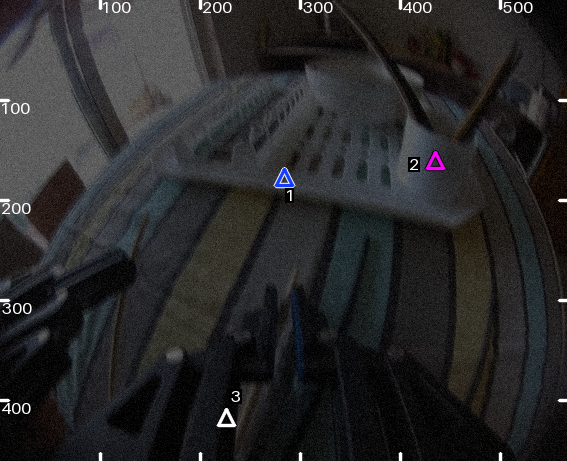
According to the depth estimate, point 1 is 7.4in from the camera.
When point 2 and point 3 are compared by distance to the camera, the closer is point 3.
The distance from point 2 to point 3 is 7.3in.
